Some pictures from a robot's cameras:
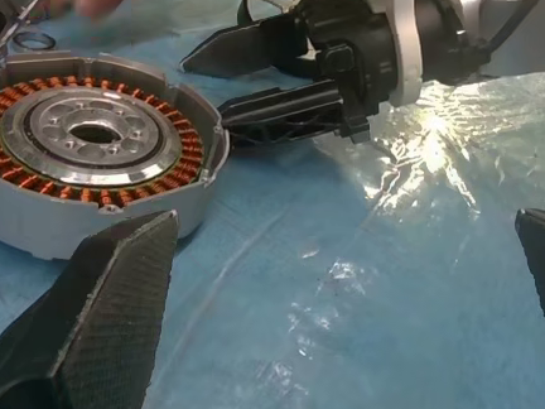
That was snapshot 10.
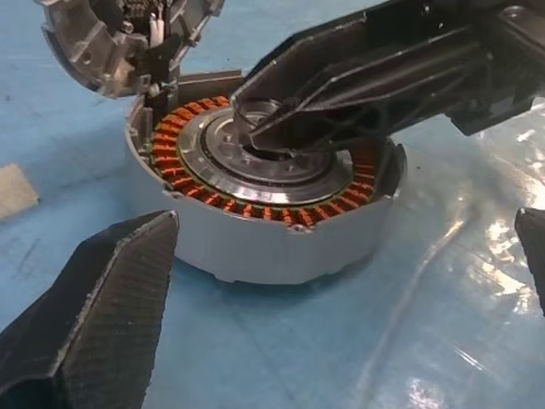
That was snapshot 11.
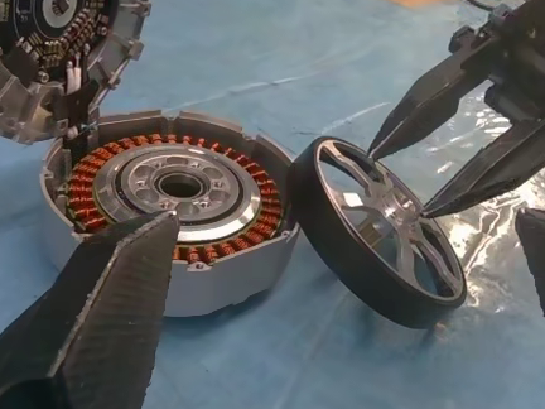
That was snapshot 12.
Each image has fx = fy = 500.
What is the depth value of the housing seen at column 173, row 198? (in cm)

17.3 cm

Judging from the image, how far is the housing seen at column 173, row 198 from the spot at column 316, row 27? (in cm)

35.1 cm

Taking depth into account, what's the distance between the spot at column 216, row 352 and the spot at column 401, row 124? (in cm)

11.2 cm

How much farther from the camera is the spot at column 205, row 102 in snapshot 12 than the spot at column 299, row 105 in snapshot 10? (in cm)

7.6 cm

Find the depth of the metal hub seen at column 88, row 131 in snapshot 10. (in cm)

18.5 cm

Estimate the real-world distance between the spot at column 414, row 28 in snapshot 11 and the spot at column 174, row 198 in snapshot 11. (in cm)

9.9 cm

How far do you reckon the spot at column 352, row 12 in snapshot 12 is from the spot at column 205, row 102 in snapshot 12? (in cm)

31.7 cm

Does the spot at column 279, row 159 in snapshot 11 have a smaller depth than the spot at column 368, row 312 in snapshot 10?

yes

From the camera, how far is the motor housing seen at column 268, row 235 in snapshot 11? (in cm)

14.3 cm

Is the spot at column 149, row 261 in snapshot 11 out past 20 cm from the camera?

no

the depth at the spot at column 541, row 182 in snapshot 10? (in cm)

33.7 cm

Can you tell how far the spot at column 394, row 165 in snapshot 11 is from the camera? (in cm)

17.1 cm

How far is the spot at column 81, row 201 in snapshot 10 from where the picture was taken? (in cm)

15.6 cm

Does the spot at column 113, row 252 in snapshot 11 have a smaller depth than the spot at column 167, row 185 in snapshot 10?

yes

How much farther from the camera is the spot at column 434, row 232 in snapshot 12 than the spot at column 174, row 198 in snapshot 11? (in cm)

5.3 cm

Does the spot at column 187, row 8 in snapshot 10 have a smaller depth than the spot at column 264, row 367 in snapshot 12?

no

